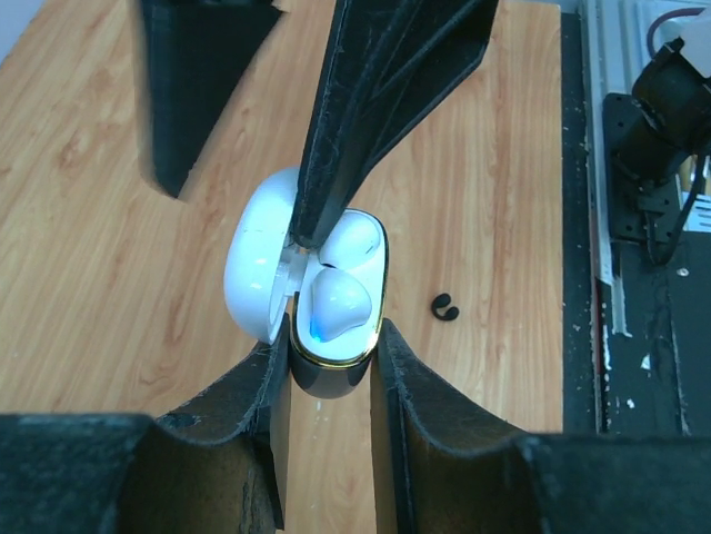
Distance of point (368,364) from the lens? I need it in inches.
Answer: Roughly 4.9 inches
Distance of point (524,149) from the lens? I need it in inches.
Answer: Roughly 21.7 inches
Tell me the distance from the viewpoint to point (398,111). I need it in inches.
Answer: Roughly 5.2 inches
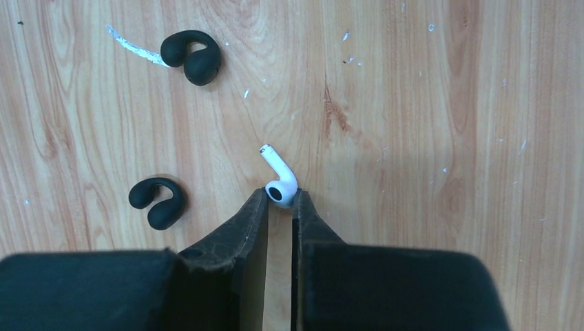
Distance of point (312,145) from the lens? I need it in inches.
Answer: Roughly 5.8 inches
Distance of point (482,214) from the lens? I need it in inches.
Answer: Roughly 6.0 inches
Tell me the distance from the viewpoint to point (196,107). I need it in inches.
Answer: Roughly 5.7 inches
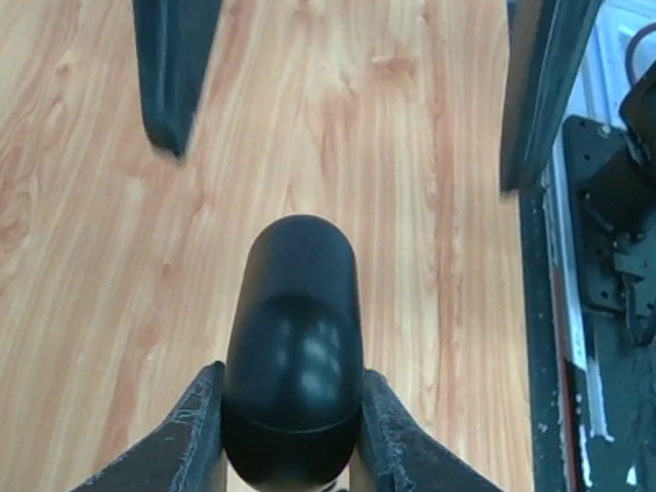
Distance of point (396,350) from the lens? I need it in inches.
Answer: Roughly 18.9 inches
Distance of point (343,281) from the lens? I need it in inches.
Answer: Roughly 5.2 inches
Tell me the distance from the viewpoint to point (215,332). I need it in inches.
Answer: Roughly 17.7 inches
